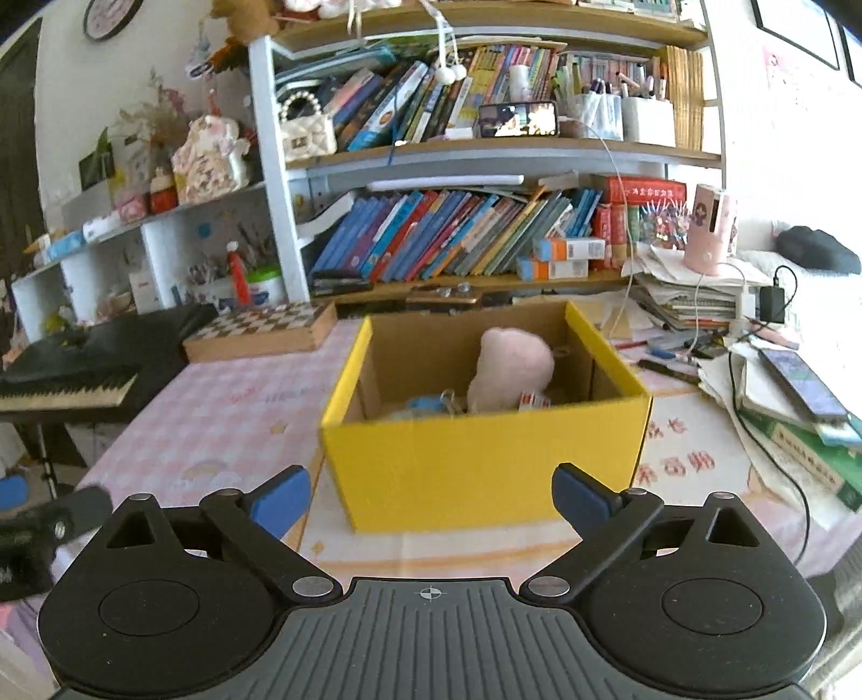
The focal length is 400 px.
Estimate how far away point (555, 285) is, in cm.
77.7
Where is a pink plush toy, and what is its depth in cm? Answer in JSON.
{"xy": [512, 372], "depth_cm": 39.4}
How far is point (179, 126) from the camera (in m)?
0.719
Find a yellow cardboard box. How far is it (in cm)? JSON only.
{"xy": [485, 474], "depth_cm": 28.6}
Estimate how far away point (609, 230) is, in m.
0.776
